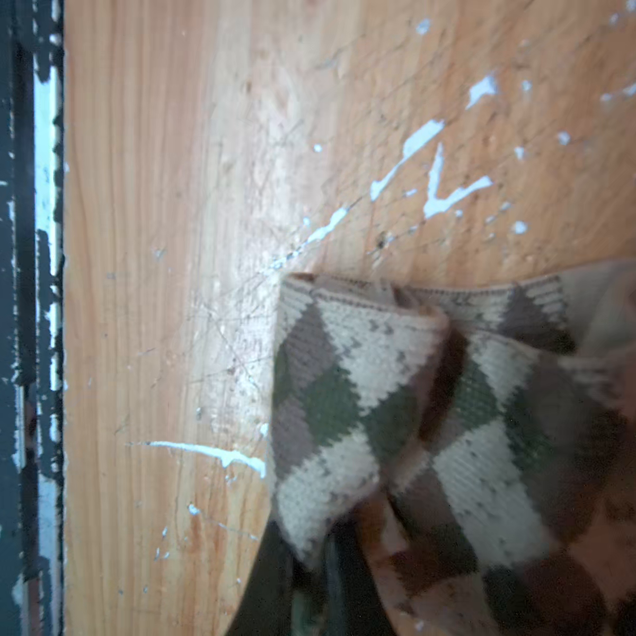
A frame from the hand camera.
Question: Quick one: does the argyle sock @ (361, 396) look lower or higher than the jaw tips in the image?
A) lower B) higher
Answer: B

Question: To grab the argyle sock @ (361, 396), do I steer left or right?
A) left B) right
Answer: B

